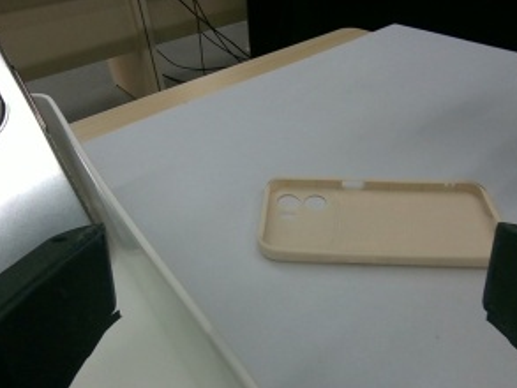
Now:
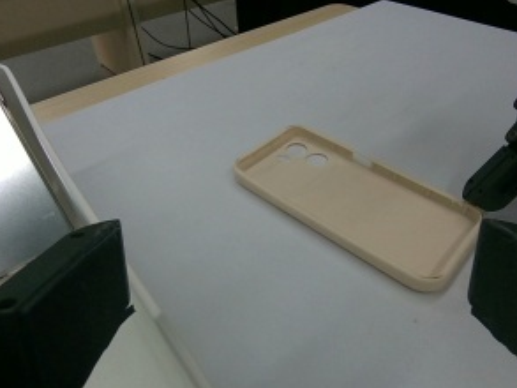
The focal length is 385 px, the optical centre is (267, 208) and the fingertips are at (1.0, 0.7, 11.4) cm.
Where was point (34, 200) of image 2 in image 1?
[67, 212]
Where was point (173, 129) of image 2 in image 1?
[196, 151]
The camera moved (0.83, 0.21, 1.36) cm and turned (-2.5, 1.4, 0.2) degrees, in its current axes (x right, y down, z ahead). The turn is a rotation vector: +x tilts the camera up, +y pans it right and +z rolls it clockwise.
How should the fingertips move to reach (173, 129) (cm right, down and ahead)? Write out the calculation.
Match in image 1: (196, 151)
Lens distortion: small
Without the rotation = (196, 151) rotated by (2.5, -1.4, -0.2) degrees = (185, 134)
Disparity in x = 185 − 173 = 12 px
Pixels from centre = 185 − 267 = -82 px
Depth = (focal length × move right − pixels from centre × move ahead) ÷ disparity = (385 × 0.83 − (-82) × 1.36) ÷ 12 = (319.55 − (-111.52)) ÷ 12 = 431.07 ÷ 12 = 35.9 cm
Right of the camera = (x − centre x) × depth ÷ focal length = (173 − 267) × 35.9 ÷ 385 = -8.8 cm
Down from the camera = (y − centre y) × depth ÷ focal length = (129 − 208) × 35.9 ÷ 385 = -7.4 cm
Offset = (right, down, depth) − fingertips = (-8.8, -7.4, 35.9) − (1.0, 0.7, 11.4) = (-9.8, -8.1, 24.5) cm
Between the fingers? no
